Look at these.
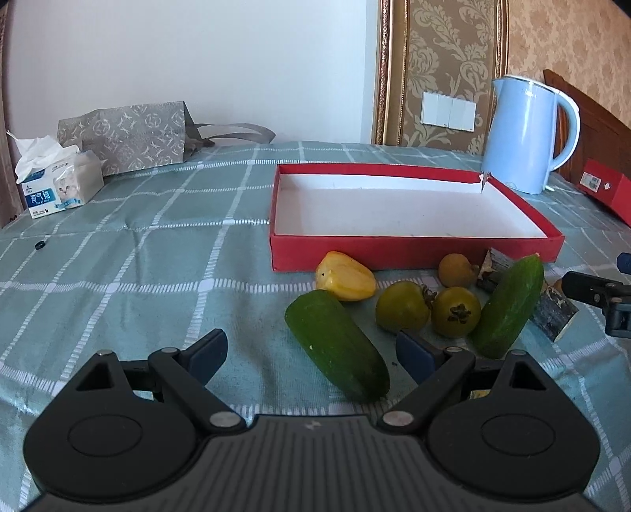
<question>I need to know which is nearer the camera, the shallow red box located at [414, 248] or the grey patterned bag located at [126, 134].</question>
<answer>shallow red box</answer>
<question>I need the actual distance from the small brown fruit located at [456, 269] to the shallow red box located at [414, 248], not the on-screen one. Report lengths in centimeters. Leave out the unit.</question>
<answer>3.8</answer>
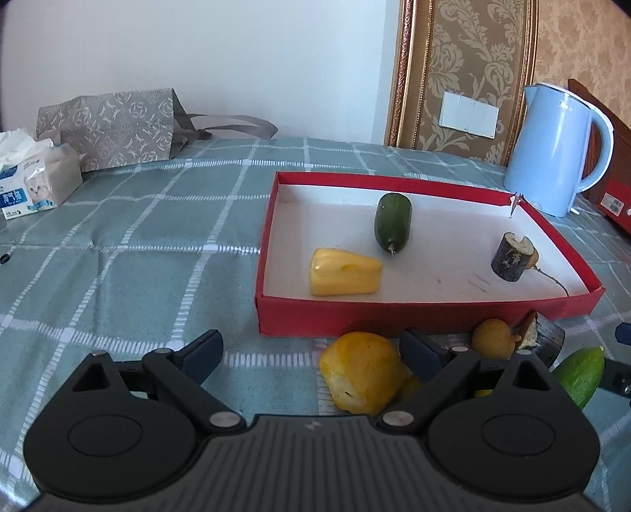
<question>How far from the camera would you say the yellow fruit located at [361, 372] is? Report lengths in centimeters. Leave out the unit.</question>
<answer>13.1</answer>
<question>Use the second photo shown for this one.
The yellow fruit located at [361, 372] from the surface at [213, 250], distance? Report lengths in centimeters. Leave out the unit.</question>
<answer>16.4</answer>
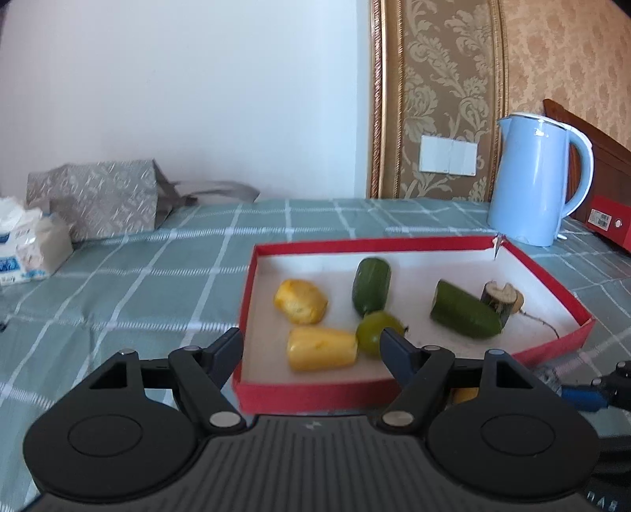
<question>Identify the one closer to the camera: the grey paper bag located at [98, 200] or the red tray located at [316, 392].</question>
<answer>red tray</answer>
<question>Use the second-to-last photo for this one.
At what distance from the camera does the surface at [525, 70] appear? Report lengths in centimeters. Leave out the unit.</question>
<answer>50.0</answer>
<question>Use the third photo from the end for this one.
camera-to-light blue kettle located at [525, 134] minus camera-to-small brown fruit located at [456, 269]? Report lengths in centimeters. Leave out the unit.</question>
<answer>20.7</answer>
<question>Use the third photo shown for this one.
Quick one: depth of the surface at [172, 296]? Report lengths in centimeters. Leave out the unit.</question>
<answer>28.0</answer>
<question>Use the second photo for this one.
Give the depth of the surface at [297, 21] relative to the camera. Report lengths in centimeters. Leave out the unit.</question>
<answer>52.1</answer>
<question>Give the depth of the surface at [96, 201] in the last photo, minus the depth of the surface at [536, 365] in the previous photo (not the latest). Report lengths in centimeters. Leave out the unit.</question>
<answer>31.7</answer>
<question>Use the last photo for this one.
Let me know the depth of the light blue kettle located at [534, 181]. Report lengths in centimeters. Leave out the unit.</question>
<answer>39.4</answer>
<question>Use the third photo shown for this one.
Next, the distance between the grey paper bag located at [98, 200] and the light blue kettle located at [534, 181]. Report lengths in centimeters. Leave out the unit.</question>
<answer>74.3</answer>
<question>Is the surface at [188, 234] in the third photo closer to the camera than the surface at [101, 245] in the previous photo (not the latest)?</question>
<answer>no</answer>
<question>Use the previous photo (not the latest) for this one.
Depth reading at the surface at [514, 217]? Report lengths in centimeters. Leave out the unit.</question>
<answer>32.7</answer>
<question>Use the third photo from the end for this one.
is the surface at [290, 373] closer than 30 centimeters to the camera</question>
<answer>yes</answer>
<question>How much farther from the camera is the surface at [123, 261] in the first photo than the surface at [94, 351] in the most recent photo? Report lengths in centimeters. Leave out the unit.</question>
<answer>4.4</answer>
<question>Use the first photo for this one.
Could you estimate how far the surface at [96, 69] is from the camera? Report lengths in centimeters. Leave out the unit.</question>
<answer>54.5</answer>
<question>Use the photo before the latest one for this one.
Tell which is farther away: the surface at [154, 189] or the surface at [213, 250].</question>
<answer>surface at [154, 189]</answer>
